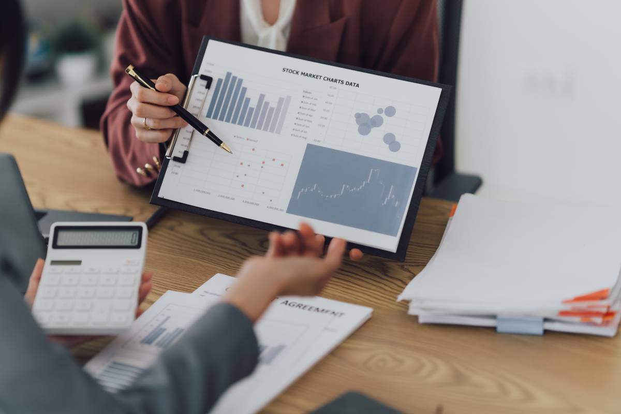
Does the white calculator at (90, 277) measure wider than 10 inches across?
No.
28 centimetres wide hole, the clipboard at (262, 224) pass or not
Yes.
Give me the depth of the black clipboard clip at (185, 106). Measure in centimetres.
About 120.2 centimetres.
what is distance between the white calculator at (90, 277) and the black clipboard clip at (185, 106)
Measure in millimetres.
About 264 millimetres.
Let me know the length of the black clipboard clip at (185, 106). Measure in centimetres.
About 11.0 centimetres.
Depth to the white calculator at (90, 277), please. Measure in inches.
About 41.2 inches.
